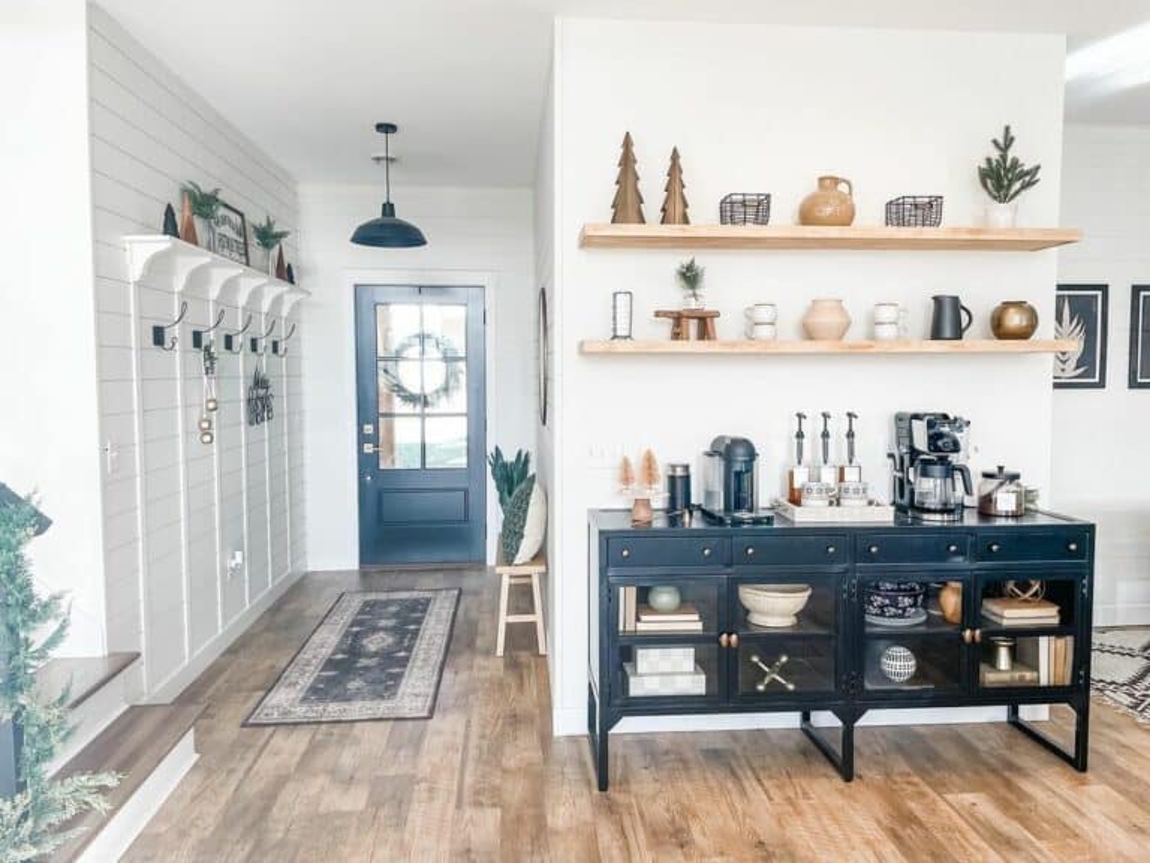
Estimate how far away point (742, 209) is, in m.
3.01
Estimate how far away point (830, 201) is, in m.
3.05
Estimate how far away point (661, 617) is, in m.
2.81
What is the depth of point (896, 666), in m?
2.89
